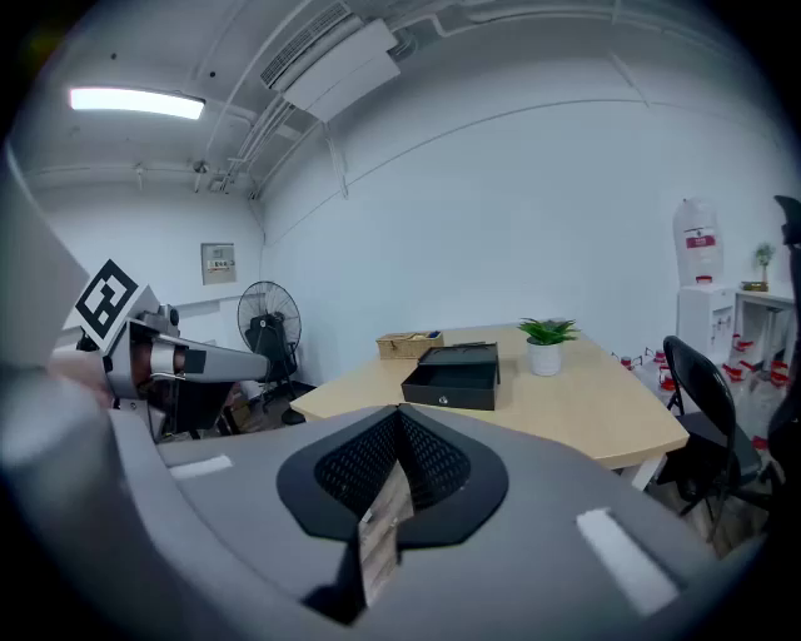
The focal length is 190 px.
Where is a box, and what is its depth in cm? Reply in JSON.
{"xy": [413, 343], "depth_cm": 81.3}
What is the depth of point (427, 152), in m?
1.086
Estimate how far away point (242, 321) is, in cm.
148.1
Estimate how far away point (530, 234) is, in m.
0.927
